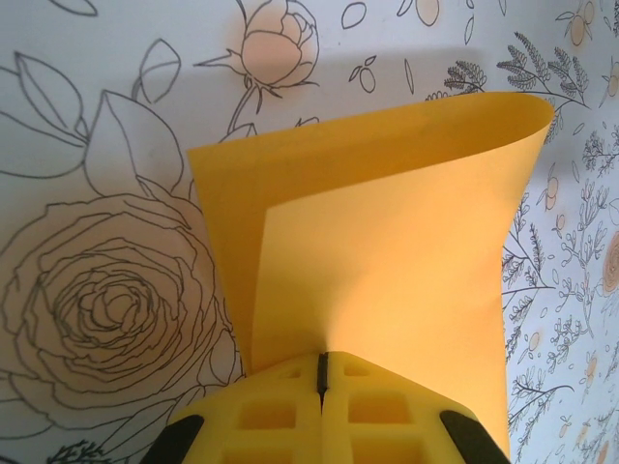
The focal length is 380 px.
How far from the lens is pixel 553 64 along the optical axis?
0.450 ft

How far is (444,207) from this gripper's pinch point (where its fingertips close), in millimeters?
53

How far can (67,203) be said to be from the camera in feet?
0.189

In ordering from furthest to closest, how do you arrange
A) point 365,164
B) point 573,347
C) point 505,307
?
point 573,347 > point 505,307 > point 365,164

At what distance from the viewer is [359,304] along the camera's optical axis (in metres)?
0.093

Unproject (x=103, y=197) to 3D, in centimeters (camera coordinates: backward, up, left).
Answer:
(-6.0, 0.6, 3.4)

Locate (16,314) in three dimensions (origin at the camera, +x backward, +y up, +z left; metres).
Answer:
(-0.056, -0.012, 0.045)

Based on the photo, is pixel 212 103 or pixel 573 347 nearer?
pixel 212 103

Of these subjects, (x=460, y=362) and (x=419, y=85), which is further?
(x=460, y=362)

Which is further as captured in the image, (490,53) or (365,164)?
(490,53)

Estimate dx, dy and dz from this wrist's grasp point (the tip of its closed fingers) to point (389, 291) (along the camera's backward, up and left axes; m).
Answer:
(-0.005, 0.019, -0.018)

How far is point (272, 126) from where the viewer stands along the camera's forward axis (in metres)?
0.076

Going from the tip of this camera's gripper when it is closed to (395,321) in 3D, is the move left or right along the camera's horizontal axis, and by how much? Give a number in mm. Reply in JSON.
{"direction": "right", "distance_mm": 21}

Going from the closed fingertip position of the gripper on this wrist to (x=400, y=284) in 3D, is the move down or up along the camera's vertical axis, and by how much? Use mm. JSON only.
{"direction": "up", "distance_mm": 20}

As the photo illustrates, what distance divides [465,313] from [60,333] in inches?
4.48

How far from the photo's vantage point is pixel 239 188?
0.237ft

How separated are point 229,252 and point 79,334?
2.9cm

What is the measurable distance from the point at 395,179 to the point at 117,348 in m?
0.065

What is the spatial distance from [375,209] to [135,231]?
50 millimetres

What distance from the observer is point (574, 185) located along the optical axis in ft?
0.546

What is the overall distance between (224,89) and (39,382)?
0.190ft

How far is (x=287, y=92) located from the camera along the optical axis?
0.076 m

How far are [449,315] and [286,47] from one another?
0.092 m

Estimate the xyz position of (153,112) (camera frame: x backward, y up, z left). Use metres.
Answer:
(-0.062, 0.020, 0.027)

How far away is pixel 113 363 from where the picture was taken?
0.215 ft

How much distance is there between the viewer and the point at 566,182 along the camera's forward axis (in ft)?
0.526

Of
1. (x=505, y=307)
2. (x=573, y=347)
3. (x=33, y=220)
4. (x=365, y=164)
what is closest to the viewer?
(x=33, y=220)
